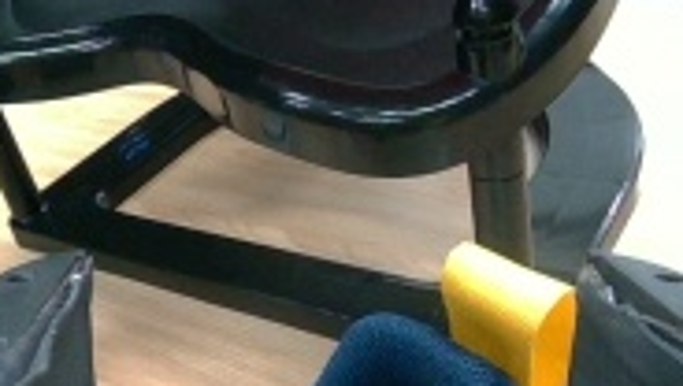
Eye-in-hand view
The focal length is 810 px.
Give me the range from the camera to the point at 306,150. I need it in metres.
0.228 m.

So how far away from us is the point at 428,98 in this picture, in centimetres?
Estimated at 21.3 cm.

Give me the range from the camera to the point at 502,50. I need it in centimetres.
It's about 20.7 cm away.

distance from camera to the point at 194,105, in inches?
Its depth is about 18.0 in.

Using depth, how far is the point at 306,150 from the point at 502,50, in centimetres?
Around 5.8 cm.

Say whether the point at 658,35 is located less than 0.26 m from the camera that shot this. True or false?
False.

